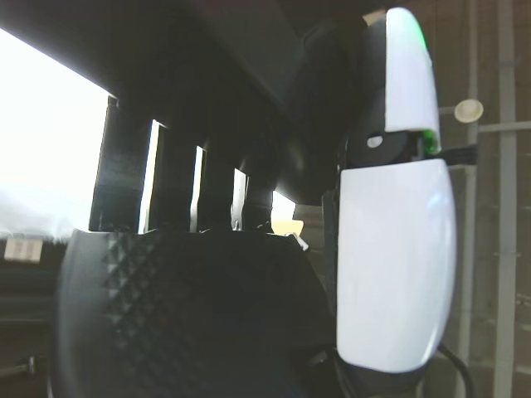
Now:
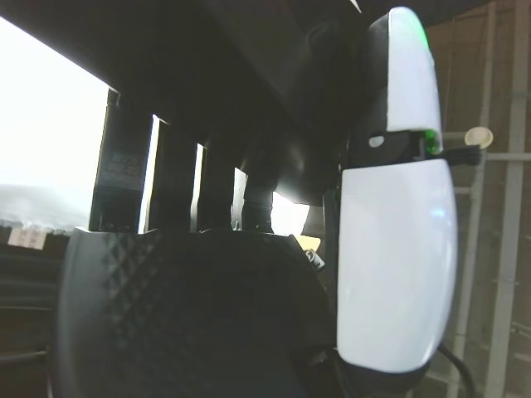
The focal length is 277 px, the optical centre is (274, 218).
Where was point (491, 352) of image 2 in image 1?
[498, 326]
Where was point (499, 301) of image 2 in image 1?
[502, 274]
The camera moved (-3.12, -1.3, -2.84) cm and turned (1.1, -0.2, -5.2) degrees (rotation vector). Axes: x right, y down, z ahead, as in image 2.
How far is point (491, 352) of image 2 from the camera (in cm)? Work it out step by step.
Same point in image 1: (498, 326)
Lens distortion: too large to triangulate
Depth ≈ 191.7 cm
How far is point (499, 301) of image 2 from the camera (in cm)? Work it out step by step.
Same point in image 1: (502, 274)
Lens distortion: too large to triangulate
Depth ≈ 197.4 cm
